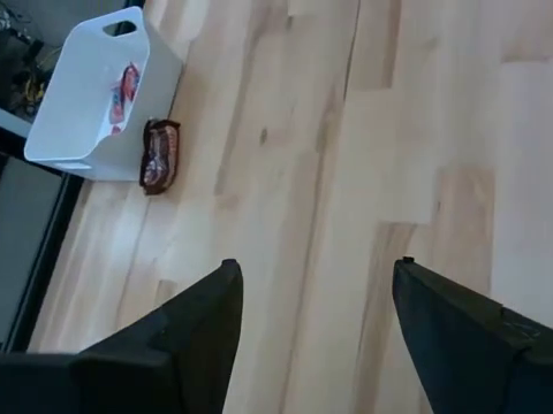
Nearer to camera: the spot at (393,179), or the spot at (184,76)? The spot at (393,179).
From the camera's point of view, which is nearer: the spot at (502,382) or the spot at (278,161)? The spot at (502,382).
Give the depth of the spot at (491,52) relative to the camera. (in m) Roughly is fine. 0.31 m.
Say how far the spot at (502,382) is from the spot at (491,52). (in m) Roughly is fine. 0.33 m.
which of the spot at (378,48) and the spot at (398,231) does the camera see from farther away The spot at (378,48).
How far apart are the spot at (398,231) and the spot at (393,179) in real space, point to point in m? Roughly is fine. 0.05 m.
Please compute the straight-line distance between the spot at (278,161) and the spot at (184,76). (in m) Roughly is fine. 0.20 m.
